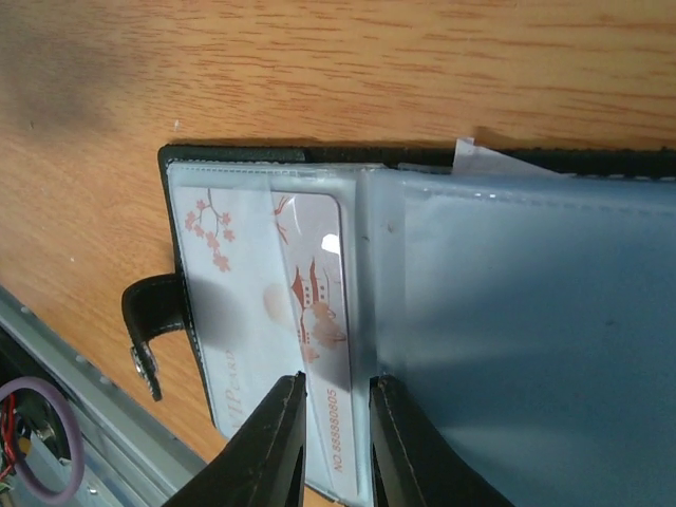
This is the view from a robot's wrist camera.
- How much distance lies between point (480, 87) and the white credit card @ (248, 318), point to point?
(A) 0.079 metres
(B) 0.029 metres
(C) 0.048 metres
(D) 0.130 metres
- A
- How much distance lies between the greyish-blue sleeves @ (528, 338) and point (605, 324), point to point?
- 0.011 metres
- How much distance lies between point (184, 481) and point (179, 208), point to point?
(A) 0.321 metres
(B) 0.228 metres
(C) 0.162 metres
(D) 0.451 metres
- C
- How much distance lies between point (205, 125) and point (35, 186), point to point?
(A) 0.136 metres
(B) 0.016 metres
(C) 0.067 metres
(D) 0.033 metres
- A
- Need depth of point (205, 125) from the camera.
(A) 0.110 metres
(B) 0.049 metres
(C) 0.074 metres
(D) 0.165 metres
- A
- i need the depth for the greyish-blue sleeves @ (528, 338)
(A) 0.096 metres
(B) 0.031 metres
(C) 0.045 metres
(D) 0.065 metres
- D
